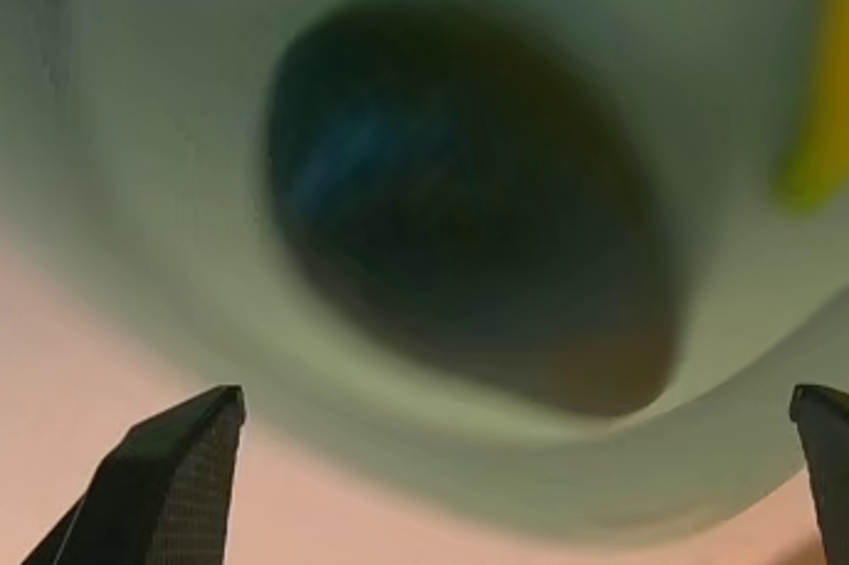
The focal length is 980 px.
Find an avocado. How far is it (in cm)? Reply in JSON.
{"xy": [465, 201], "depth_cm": 20.9}
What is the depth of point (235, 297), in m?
0.216
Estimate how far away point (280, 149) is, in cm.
20.3
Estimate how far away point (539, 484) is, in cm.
23.8
